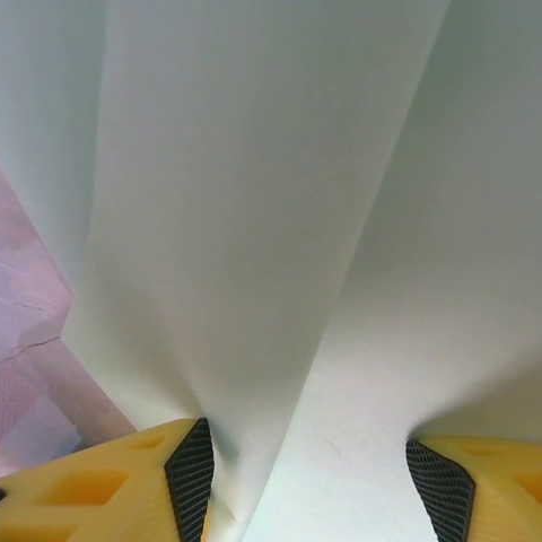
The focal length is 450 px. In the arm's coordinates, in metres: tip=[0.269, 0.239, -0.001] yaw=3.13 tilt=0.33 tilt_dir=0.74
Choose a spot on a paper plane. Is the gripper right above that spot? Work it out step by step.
Paper plane: at (318, 226)
Spot straight below the gripper: (320, 439)
Error right in the image ≈ 0.002 m
Error up in the image ≈ 0.059 m
Image right, in the arm's axes = (cos(yaw), sin(yaw)) = (cos(3.13), sin(3.13)) = (-1.000, 0.012)
Image up, in the arm's axes = (-sin(yaw), cos(yaw)) = (-0.012, -1.000)
Move = error right × image right + error up × image up = 0.002 × (-1.000, 0.012) + 0.059 × (-0.012, -1.000) = (-0.003, -0.059) m
Goal = tip + move = (0.269, 0.239) + (-0.003, -0.059) = (0.266, 0.180) m
Distance to move = √((-0.003)² + (-0.059)²) = 0.059 m
Lined up (within 0.02 m)? 0.059 ≥ 0.02, so no
